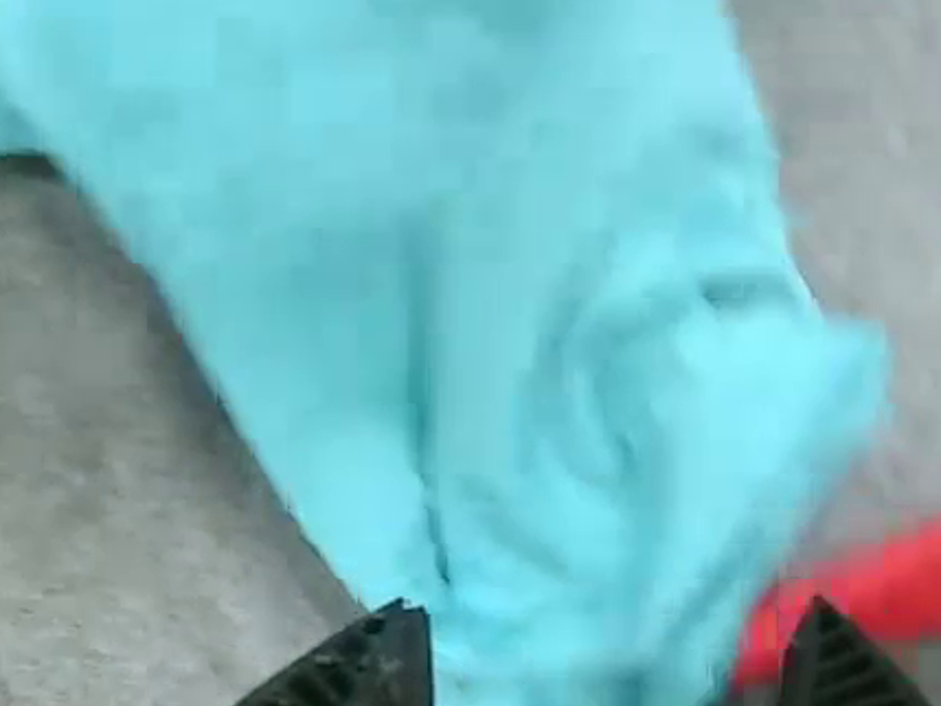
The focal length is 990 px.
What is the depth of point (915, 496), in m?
0.282
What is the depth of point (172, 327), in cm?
24.2
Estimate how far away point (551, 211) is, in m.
0.242
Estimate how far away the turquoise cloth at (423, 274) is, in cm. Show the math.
Real span ≈ 15.1 cm
Endpoints: (233, 420), (732, 40)
Span in the image = sqrt((732 - 233)^2 + (420 - 40)^2) = 627 px
Distance from the camera = focal length * real span / span in the image = 990 * 15.1 / 627 = 23.8 cm
